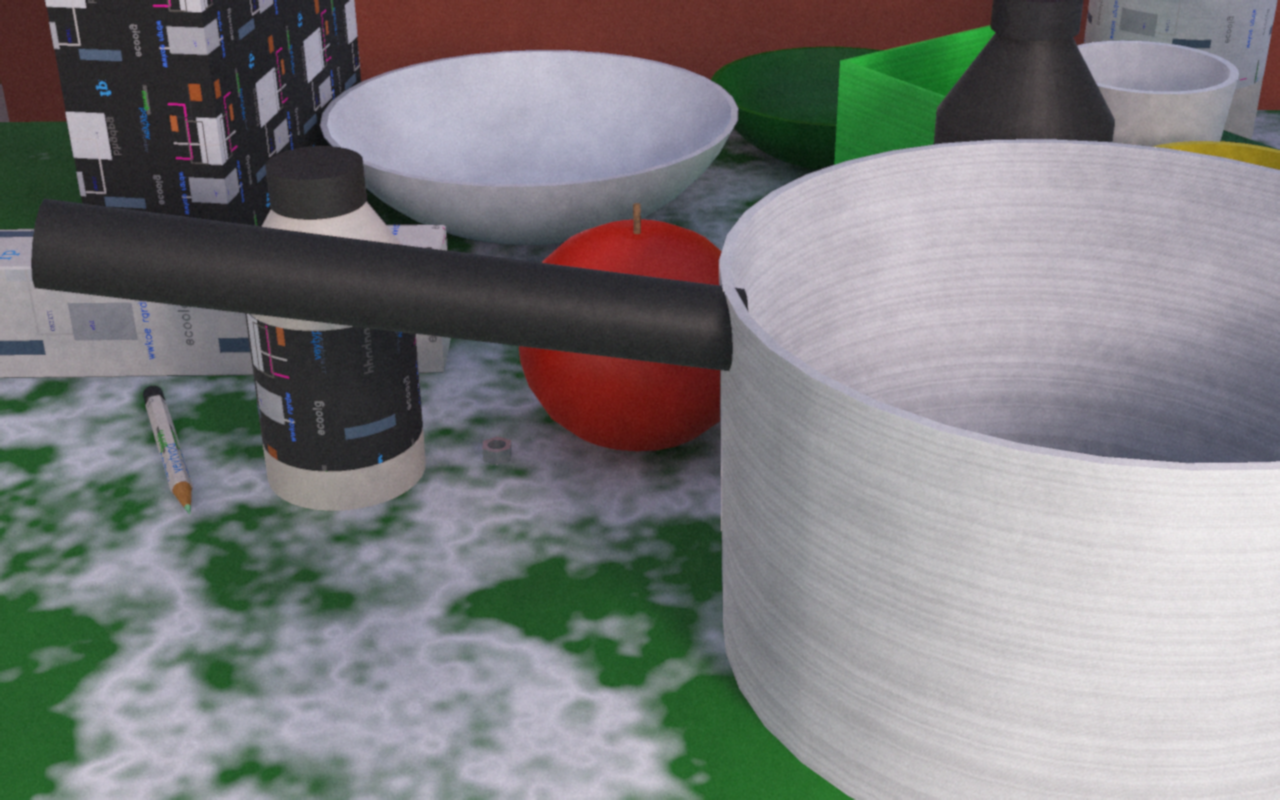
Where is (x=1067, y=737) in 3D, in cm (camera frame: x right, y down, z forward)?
(9.8, 7.7, 37.4)

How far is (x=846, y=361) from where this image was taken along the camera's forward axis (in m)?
0.52

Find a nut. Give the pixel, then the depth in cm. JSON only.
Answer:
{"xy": [497, 450], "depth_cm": 56.0}

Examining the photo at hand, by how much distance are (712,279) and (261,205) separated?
0.778 feet

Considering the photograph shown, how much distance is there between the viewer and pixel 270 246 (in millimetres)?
391

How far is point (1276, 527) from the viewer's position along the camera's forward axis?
1.125 ft

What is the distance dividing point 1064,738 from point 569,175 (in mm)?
477

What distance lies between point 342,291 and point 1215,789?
0.777ft

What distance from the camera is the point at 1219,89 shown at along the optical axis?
1.959 feet

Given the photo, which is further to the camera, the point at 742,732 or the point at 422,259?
the point at 742,732

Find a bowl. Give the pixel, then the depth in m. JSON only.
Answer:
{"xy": [531, 140], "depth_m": 0.815}

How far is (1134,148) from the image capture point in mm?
502

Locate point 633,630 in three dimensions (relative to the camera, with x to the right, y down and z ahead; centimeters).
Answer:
(-0.2, 6.8, 47.9)

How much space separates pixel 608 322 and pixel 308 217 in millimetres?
139

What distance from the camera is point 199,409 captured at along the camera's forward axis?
0.60 metres

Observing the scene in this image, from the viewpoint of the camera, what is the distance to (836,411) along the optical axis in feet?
1.21

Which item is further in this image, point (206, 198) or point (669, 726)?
point (206, 198)

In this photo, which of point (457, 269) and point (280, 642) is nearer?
point (457, 269)

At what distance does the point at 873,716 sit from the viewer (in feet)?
1.31
